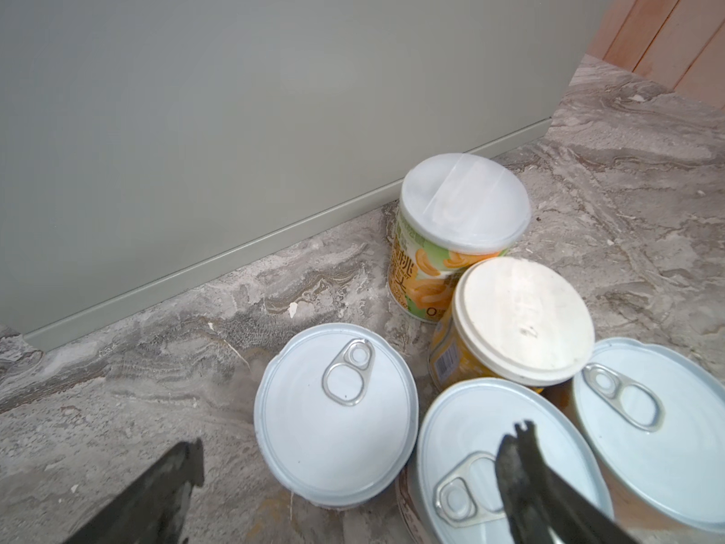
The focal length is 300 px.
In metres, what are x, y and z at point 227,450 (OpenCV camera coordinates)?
(-0.082, 0.101, 0.178)

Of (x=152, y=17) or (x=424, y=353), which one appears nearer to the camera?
(x=152, y=17)

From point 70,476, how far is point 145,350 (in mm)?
76

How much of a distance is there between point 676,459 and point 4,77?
31.6 centimetres

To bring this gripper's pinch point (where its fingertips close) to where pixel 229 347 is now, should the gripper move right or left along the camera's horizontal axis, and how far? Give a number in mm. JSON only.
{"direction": "left", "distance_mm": 90}

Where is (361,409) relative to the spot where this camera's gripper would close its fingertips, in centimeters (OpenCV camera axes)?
(0.6, 0.6, 4.7)

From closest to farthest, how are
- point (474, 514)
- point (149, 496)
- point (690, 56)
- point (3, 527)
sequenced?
point (149, 496) < point (474, 514) < point (3, 527) < point (690, 56)

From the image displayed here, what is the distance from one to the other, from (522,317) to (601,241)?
20.2 centimetres

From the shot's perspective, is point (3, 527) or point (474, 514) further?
point (3, 527)

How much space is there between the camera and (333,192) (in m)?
0.260

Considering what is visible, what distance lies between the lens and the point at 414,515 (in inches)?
5.17

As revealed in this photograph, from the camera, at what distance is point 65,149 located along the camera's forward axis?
0.466ft

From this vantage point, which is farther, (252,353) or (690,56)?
(690,56)

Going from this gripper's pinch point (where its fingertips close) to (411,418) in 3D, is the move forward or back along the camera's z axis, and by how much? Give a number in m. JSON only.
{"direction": "forward", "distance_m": 0.045}

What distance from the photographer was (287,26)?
0.163 metres

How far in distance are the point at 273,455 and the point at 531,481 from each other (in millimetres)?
96

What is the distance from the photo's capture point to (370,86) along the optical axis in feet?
0.705

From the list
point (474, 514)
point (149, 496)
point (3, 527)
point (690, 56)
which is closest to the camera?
point (149, 496)

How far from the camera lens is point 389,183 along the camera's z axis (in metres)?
0.294

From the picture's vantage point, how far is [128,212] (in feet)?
0.582

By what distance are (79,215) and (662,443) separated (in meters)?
0.307

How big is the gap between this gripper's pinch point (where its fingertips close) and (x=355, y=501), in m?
0.041

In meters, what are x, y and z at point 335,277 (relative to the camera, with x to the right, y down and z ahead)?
(-0.023, 0.005, 0.255)

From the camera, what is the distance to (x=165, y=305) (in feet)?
0.760

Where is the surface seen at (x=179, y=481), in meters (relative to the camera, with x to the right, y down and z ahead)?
(-0.051, 0.054, 0.080)

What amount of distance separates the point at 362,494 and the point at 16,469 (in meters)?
0.211

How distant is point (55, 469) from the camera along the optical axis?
6.53 inches
